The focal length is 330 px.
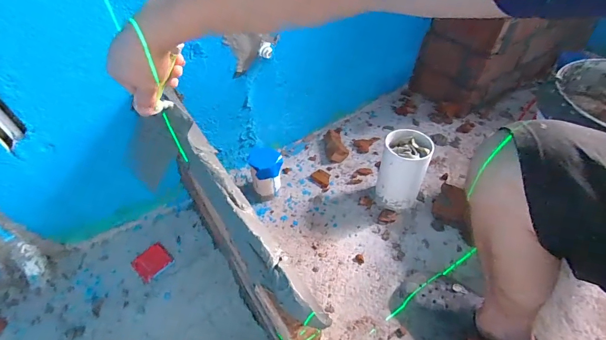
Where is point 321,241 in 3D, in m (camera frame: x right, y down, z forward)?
(0.046, 0.178, 0.814)

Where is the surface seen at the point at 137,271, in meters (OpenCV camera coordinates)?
(-0.375, 0.229, 0.742)

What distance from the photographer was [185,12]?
0.329m

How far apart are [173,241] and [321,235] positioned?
14.56 inches

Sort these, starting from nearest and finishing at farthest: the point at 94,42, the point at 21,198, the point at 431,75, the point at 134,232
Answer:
the point at 94,42 < the point at 21,198 < the point at 134,232 < the point at 431,75

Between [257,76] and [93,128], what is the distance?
374mm

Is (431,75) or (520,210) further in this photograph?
(431,75)

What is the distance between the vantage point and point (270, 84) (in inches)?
33.68

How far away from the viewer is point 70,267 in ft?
2.511

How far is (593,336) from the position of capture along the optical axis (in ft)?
2.154

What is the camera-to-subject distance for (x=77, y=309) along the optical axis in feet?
2.257

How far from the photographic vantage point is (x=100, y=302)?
2.310 ft

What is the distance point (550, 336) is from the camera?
656 millimetres

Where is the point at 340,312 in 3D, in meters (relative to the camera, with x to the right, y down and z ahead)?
(0.079, 0.305, 0.700)

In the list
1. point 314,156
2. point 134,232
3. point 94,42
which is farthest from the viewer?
point 314,156

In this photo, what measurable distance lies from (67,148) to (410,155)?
0.721 m

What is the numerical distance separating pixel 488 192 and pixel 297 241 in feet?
1.696

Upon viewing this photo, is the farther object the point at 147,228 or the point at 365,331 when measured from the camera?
the point at 147,228

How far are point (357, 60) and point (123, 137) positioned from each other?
72.8cm

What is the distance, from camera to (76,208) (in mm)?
736

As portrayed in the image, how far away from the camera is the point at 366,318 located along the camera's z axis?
694 mm

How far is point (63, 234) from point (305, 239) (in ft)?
1.856

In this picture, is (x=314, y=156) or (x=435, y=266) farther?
(x=314, y=156)
